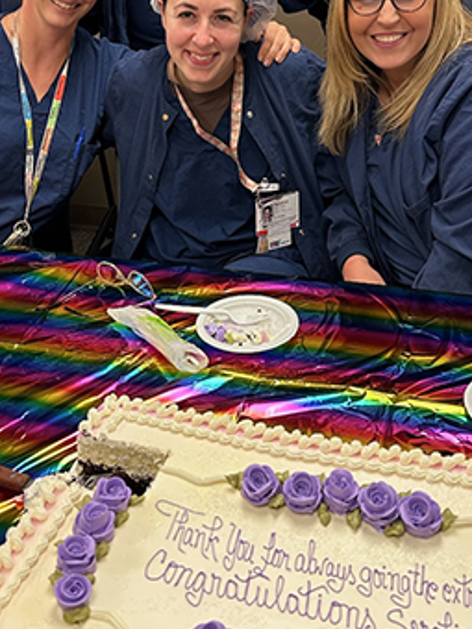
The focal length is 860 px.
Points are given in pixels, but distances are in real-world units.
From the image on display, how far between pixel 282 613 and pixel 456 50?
4.05 feet

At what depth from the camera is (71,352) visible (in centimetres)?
149

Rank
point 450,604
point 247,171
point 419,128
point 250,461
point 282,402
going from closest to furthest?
point 450,604 → point 250,461 → point 282,402 → point 419,128 → point 247,171

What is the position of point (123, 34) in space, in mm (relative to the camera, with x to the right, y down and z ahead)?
(-335, -831, 2464)

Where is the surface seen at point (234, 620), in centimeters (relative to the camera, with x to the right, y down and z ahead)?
(0, 32, 96)

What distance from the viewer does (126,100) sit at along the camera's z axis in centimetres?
208

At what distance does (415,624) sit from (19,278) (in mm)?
1060

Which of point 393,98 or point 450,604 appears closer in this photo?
point 450,604

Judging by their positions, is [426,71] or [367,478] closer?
[367,478]

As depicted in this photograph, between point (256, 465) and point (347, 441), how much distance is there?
0.21 m

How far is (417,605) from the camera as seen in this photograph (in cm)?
97

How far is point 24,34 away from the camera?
2.04m

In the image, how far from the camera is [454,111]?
171 cm

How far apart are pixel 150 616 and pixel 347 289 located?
2.72 ft

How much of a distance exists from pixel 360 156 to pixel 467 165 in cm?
28

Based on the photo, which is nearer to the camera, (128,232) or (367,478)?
(367,478)

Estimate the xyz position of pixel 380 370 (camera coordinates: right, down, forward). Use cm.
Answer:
(23, 9, 142)

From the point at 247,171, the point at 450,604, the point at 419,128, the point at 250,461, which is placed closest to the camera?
the point at 450,604

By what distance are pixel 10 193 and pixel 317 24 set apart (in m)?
1.75

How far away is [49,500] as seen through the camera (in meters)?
1.12

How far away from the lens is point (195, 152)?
2073 mm

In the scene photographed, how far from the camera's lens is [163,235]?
216 centimetres

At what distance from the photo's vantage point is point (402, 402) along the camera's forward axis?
135cm
